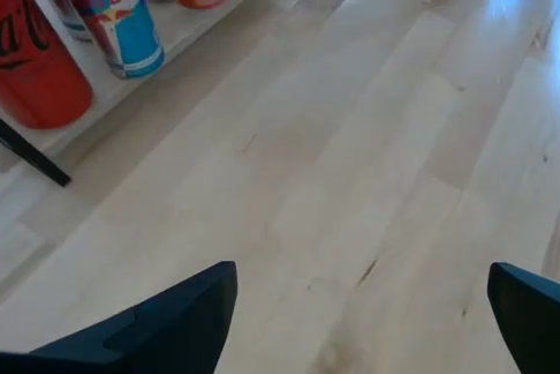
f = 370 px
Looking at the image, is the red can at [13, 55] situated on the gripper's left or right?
left

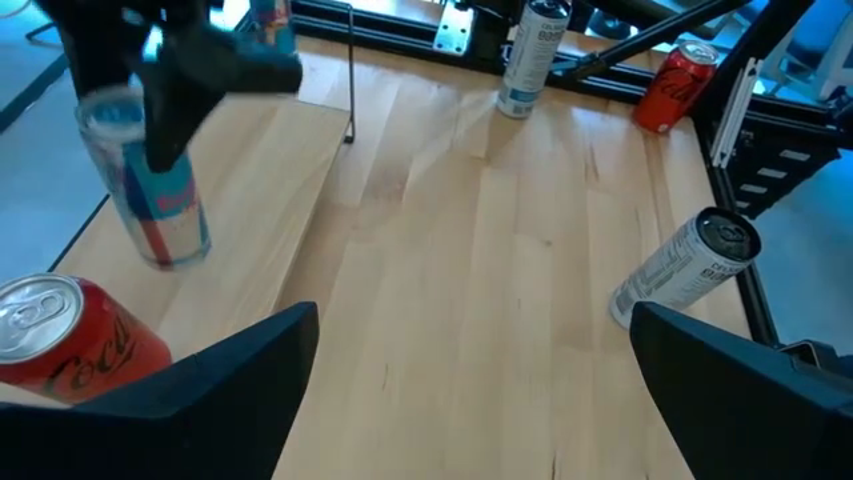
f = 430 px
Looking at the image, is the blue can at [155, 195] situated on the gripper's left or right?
left

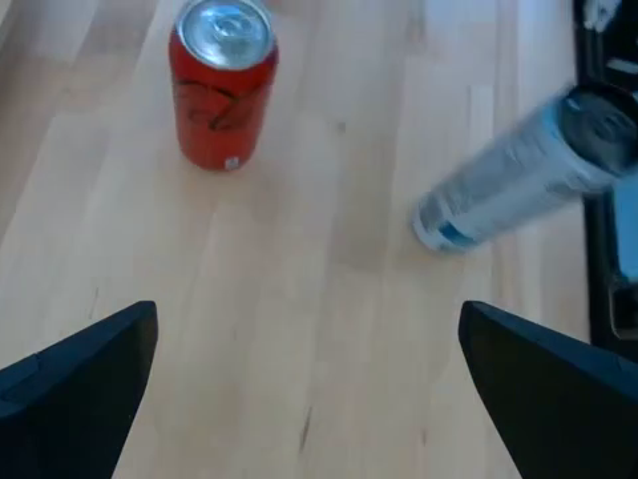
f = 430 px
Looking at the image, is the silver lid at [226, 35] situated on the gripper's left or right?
left

